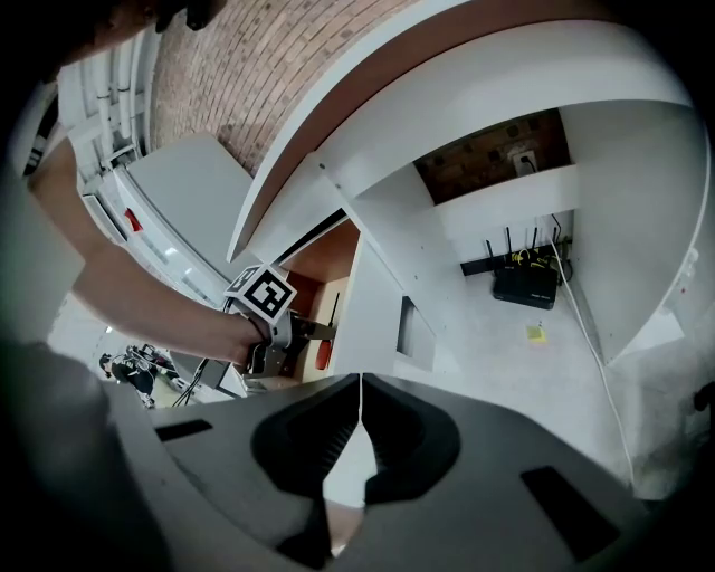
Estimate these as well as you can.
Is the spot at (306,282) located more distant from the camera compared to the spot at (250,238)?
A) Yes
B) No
A
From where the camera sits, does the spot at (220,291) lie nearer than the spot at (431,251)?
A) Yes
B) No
B
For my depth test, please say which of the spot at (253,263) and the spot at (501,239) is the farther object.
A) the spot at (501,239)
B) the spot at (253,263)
B
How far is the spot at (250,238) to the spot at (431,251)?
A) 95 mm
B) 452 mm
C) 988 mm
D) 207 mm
B
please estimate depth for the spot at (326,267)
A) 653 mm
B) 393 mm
B
